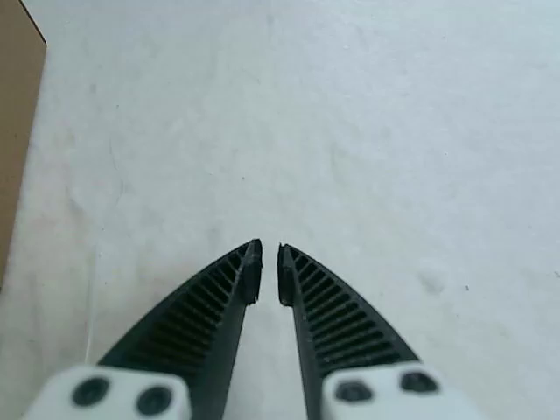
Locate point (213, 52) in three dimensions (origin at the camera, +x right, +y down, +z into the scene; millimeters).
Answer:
(-47, -99, 249)

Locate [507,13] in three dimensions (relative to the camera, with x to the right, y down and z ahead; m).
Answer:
(0.157, -0.141, 0.282)

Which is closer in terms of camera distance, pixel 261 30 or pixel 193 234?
pixel 193 234

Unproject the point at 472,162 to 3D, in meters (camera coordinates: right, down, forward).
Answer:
(0.103, -0.027, 0.220)

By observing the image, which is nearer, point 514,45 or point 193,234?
point 193,234

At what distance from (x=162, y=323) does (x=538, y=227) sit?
0.20 metres

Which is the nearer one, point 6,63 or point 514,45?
point 6,63

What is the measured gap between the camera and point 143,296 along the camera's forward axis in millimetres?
177

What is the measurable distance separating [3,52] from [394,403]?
0.21 meters

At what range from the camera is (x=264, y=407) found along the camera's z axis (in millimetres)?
160

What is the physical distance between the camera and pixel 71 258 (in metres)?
0.18

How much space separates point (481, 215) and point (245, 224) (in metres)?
0.12

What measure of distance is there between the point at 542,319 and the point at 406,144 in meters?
0.11

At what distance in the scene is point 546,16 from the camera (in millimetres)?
285

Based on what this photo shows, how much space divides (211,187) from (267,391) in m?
0.10

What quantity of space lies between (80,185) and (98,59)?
8.8 cm

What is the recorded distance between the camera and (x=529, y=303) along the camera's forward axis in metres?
0.19

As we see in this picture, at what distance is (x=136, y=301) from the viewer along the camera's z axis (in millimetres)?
176

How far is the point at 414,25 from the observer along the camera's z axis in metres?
0.27

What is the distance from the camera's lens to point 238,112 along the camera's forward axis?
228 millimetres

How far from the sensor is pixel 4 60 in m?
0.18
